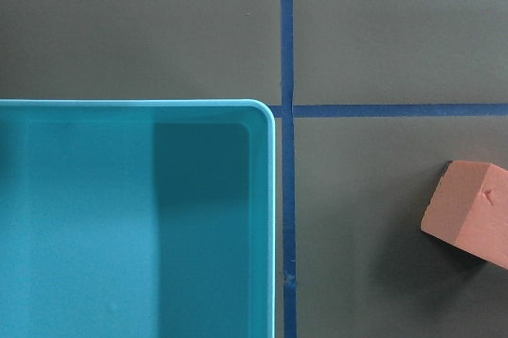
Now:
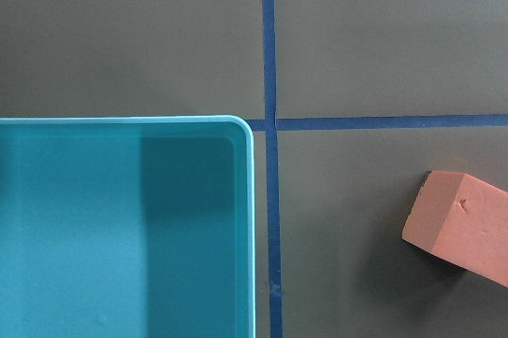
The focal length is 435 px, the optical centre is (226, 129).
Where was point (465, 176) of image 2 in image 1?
[490, 166]
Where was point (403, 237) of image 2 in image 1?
[422, 229]
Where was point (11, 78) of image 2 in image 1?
[21, 60]
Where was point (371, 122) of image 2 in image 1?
[392, 110]
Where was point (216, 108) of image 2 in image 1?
[231, 94]
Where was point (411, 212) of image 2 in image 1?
[430, 203]
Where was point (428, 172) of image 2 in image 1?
[449, 162]
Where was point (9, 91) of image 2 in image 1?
[19, 74]
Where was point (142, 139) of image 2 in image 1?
[155, 124]
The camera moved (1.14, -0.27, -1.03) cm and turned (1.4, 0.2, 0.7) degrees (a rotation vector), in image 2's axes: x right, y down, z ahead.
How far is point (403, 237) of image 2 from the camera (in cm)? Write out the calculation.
Same point in image 1: (422, 229)
Lens distortion: small
Without the rotation = (422, 229) rotated by (-1.4, -0.2, -0.7) degrees = (423, 238)
Disparity in x = 423 - 403 = 20 px
Pixels from centre = 423 - 226 = 197 px
Depth = (focal length × move right - pixels from centre × move ahead) / disparity = (435 × 1.14 - 197 × (-1.03)) / 20 = (495.9 - (-202.91)) / 20 = 698.81 / 20 = 34.9 cm
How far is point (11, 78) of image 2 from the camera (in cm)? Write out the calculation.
Same point in image 1: (21, 60)
Lens distortion: small
Without the rotation = (21, 60) rotated by (-1.4, -0.2, -0.7) degrees = (19, 73)
Disparity in x = 19 - 11 = 8 px, too small to triangulate
Depth by eye ≈ 36.9 cm
